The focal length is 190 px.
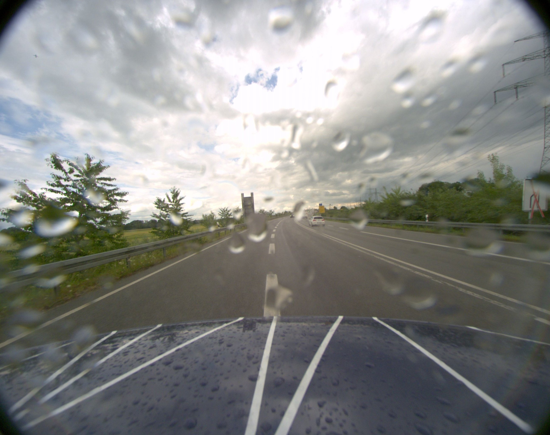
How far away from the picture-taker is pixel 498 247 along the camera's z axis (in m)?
8.57

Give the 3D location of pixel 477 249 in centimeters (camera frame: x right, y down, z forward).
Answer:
(859, 128, 825)

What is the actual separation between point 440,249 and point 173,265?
11047 millimetres

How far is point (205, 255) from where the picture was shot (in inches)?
350

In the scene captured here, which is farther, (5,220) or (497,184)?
(497,184)

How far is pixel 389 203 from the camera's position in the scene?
28009 mm

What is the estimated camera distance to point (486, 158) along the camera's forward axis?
14.5 meters

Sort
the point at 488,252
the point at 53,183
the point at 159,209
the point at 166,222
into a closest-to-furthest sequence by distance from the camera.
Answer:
the point at 488,252, the point at 53,183, the point at 159,209, the point at 166,222

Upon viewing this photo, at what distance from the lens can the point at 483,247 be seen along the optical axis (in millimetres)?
8803

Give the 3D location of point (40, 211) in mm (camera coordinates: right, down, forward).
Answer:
(-10713, -381, 8794)

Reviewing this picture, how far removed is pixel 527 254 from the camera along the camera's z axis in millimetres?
7195

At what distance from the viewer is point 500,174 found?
1440cm

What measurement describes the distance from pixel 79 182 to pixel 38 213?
2.04 m

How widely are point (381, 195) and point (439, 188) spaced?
6.68 metres

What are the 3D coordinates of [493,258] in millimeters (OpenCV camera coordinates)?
(7543, 1339, 6695)

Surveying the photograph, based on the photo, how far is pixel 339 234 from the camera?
1591 cm

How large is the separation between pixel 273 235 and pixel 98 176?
38.7ft

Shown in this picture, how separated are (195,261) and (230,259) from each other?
132cm

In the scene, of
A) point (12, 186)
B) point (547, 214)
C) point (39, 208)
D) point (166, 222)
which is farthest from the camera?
point (166, 222)

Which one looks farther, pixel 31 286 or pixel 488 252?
pixel 488 252

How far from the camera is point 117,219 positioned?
10.3m

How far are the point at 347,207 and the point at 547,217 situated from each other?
40.1 meters

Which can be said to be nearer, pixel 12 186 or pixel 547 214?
pixel 12 186
